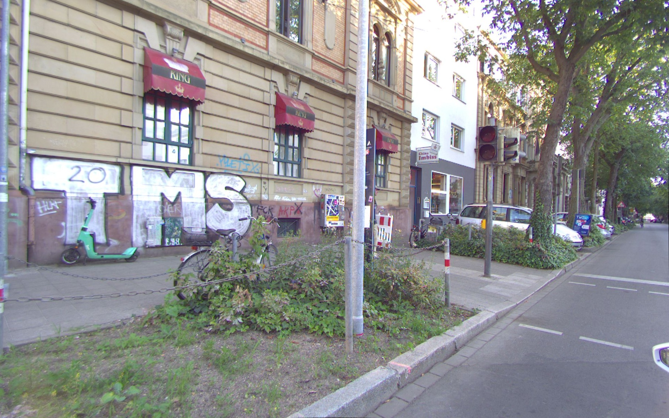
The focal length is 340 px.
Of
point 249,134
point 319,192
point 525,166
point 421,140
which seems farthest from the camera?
point 525,166

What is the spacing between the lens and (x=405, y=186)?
15363 millimetres

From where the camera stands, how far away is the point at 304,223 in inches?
425

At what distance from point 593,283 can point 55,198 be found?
10765mm

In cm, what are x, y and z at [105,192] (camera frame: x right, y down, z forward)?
(-460, -37, 681)

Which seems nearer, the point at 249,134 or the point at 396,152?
the point at 249,134

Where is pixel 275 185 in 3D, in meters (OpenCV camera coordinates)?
(-1.79, -0.74, 10.06)

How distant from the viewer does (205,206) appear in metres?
8.33

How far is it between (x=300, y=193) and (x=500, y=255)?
6.08 m

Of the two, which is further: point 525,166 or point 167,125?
point 525,166

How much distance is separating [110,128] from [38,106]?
3.61 feet

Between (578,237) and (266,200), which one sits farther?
(578,237)

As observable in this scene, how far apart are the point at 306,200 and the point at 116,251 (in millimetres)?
5518

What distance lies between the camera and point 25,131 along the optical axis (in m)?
5.95

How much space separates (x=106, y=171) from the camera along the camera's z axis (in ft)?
22.5

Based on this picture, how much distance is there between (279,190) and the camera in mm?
10190

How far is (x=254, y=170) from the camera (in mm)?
9514

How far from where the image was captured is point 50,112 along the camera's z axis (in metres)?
6.18

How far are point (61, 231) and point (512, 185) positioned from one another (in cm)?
2953

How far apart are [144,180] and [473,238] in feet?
29.2

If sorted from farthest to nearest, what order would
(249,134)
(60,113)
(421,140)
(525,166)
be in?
(525,166) > (421,140) > (249,134) > (60,113)

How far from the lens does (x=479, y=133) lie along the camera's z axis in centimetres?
749

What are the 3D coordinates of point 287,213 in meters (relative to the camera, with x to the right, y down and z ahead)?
(-1.47, 0.06, 10.28)
